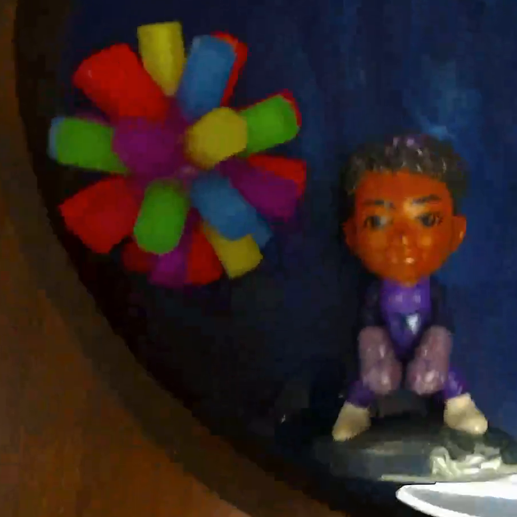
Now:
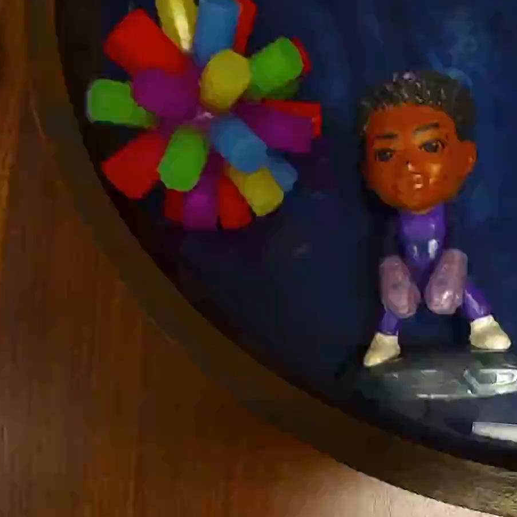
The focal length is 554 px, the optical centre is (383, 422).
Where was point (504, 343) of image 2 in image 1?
[481, 426]
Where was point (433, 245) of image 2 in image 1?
[415, 319]
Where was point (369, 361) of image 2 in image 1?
[337, 434]
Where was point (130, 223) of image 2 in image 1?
[82, 270]
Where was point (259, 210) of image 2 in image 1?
[233, 273]
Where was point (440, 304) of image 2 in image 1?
[422, 385]
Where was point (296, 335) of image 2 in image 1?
[255, 395]
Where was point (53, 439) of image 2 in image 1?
out of view
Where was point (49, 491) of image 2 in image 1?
out of view
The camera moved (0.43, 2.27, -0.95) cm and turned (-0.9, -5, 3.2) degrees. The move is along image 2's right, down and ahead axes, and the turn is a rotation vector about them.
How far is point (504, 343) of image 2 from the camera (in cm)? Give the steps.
Match in image 1: (481, 426)
Lens distortion: small
Corrected for the turn = (481, 426) rotated by (0.9, 5, -3.2) degrees = (532, 410)
Parallax in y = 410 − 343 = 67 px
Pixels from centre = 410 − 422 = -12 px
Depth = (focal length × move down − pixels from centre × move ahead) ÷ parallax = (554 × 2.27 − (-12) × (-0.95)) ÷ 67 = (1257.58 − 11.4) ÷ 67 = 1246.18 ÷ 67 = 18.6 cm
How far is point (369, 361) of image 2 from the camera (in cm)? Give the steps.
Match in image 1: (337, 434)
Lens distortion: small
Corrected for the turn = (337, 434) rotated by (0.9, 5, -3.2) degrees = (386, 426)
Parallax in y = 426 − 361 = 65 px
Pixels from centre = 426 − 422 = 4 px
Depth = (focal length × move down − pixels from centre × move ahead) ÷ parallax = (554 × 2.27 − 4 × (-0.95)) ÷ 65 = (1257.58 − (-3.8)) ÷ 65 = 1261.38 ÷ 65 = 19.4 cm
